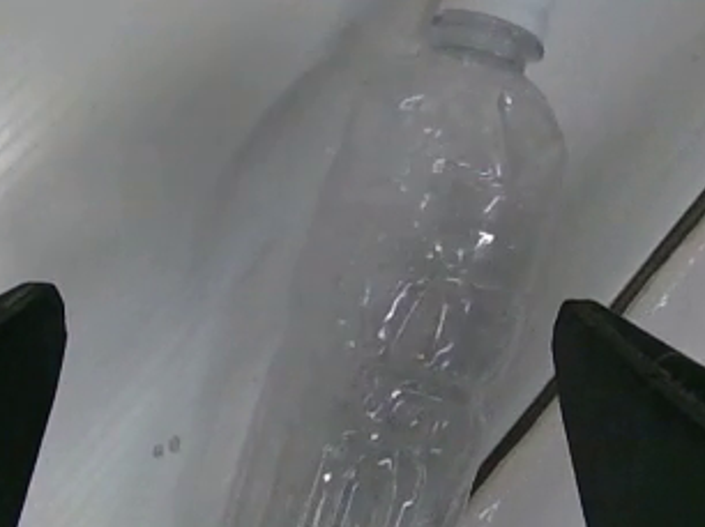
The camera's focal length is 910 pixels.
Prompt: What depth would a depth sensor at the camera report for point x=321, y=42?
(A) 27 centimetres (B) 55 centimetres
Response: A

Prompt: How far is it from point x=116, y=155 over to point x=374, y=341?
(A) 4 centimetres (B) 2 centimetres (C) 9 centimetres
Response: C

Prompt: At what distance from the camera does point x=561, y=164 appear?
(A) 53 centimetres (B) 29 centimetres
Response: B

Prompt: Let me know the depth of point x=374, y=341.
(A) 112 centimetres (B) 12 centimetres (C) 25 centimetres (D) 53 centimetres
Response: C

